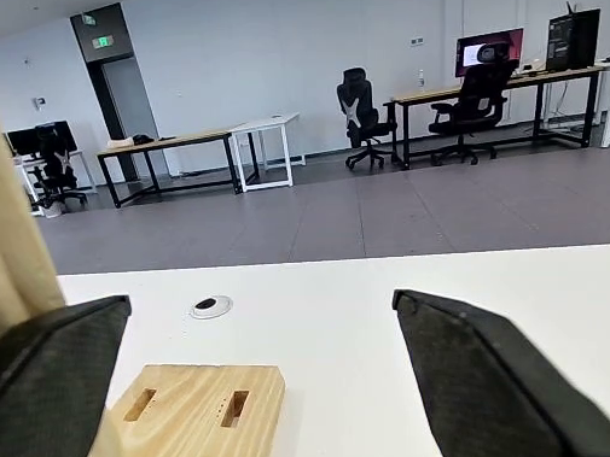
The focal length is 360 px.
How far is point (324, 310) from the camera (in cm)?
38.8
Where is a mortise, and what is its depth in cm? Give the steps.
Pixel: (231, 420)
Edges: (228, 427), (241, 391)
Apparent span = √((241 − 228)² + (427 − 391)²) = 38 px
Physical span ≈ 2.9 cm
Distance from the camera = focal length × physical span / apparent span = 360 × 2.9 / 38 = 27.5 cm
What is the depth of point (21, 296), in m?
0.079
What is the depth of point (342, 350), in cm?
32.4
